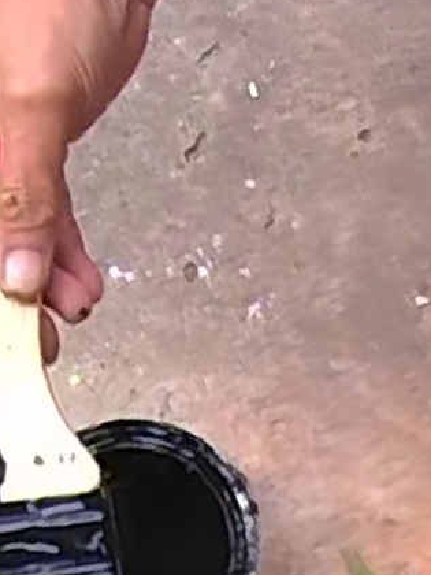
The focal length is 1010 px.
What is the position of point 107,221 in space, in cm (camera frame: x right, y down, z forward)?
(-6.0, -3.7, 56.5)

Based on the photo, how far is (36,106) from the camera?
0.951ft

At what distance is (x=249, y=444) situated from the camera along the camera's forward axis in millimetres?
543

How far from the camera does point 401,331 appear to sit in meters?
0.552

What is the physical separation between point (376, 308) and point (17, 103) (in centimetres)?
30.9

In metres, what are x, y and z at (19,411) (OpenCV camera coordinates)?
(-0.055, 0.035, 0.294)

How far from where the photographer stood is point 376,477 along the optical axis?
0.537m

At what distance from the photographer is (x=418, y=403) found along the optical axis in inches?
21.41

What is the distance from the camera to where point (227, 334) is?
1.812ft

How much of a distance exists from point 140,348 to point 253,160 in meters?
0.123

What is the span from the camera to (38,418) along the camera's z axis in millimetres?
295

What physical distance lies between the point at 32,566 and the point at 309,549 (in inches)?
10.80

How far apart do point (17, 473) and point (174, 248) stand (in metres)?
0.284

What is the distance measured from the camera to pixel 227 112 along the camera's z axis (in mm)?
577

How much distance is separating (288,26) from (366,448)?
245 millimetres

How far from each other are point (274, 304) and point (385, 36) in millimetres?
172

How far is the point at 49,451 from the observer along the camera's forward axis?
0.964 ft

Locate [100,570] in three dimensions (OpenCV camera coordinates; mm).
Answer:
(-31, 77, 286)
